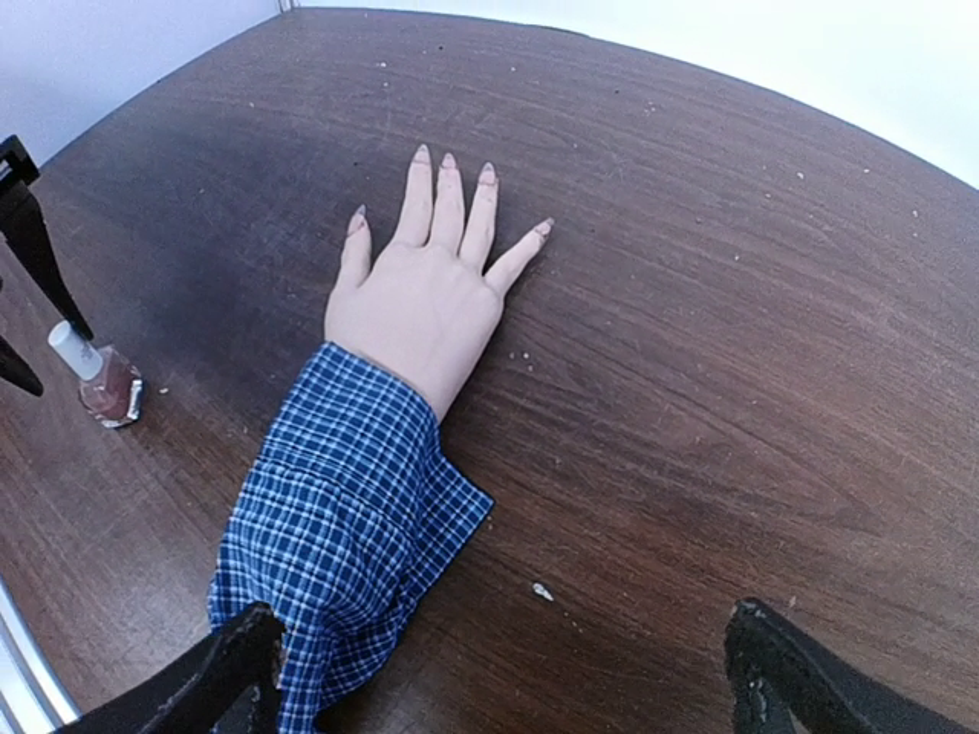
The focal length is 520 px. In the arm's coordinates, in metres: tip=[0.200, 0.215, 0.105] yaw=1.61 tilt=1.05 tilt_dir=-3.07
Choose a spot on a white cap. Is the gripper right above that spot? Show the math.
White cap: pixel (80, 355)
Spot straight below the gripper: (519, 666)
Offset right in the picture ~ -0.209 m
Offset up in the picture ~ 0.111 m
Picture right, in the arm's axes = (cos(yaw), sin(yaw)) = (cos(1.61), sin(1.61)) = (-0.039, 0.999)
Picture up, in the arm's axes = (-sin(yaw), cos(yaw)) = (-0.999, -0.039)
Move = offset right * picture right + offset up * picture up = -0.209 * (-0.039, 0.999) + 0.111 * (-0.999, -0.039) = (-0.103, -0.213) m
Goal = tip + move = (0.200, 0.215) + (-0.103, -0.213) = (0.097, 0.002) m
Distance to move = sqrt((-0.103)**2 + (-0.213)**2) = 0.237 m
Lined up (within 0.02 m)? 0.237 >= 0.02, so no
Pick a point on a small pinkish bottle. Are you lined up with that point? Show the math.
Small pinkish bottle: pixel (110, 383)
Spot straight below the gripper: (519, 666)
Offset right in the picture ~ -0.206 m
Offset up in the picture ~ 0.112 m
Picture right, in the arm's axes = (cos(yaw), sin(yaw)) = (cos(1.61), sin(1.61)) = (-0.039, 0.999)
Picture up, in the arm's axes = (-sin(yaw), cos(yaw)) = (-0.999, -0.039)
Move = offset right * picture right + offset up * picture up = -0.206 * (-0.039, 0.999) + 0.112 * (-0.999, -0.039) = (-0.104, -0.210) m
Goal = tip + move = (0.200, 0.215) + (-0.104, -0.210) = (0.096, 0.005) m
Distance to move = sqrt((-0.104)**2 + (-0.210)**2) = 0.234 m
Lined up (within 0.02 m)? 0.234 >= 0.02, so no
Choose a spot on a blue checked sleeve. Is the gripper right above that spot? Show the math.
Blue checked sleeve: pixel (352, 516)
Spot straight below the gripper: (519, 666)
Offset right in the picture ~ -0.050 m
Offset up in the picture ~ 0.044 m
Picture right, in the arm's axes = (cos(yaw), sin(yaw)) = (cos(1.61), sin(1.61)) = (-0.039, 0.999)
Picture up, in the arm's axes = (-sin(yaw), cos(yaw)) = (-0.999, -0.039)
Move = offset right * picture right + offset up * picture up = -0.050 * (-0.039, 0.999) + 0.044 * (-0.999, -0.039) = (-0.042, -0.052) m
Goal = tip + move = (0.200, 0.215) + (-0.042, -0.052) = (0.158, 0.163) m
Distance to move = sqrt((-0.042)**2 + (-0.052)**2) = 0.067 m
Lined up (within 0.02 m)? 0.067 >= 0.02, so no
